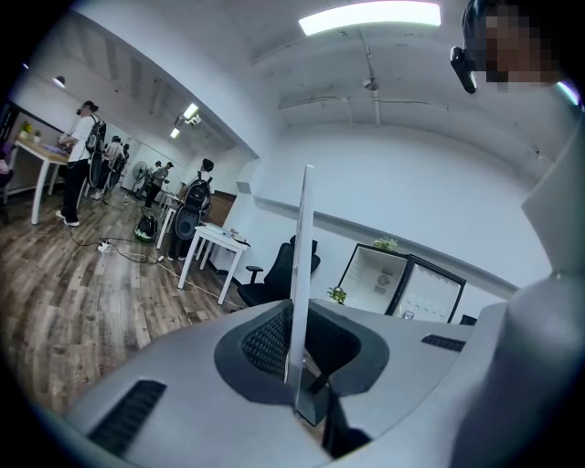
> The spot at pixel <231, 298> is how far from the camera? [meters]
Approx. 1.6 meters.
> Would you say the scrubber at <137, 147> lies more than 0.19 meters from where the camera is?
No scrubber in this image.
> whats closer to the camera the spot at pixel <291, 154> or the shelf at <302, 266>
The shelf at <302, 266>.
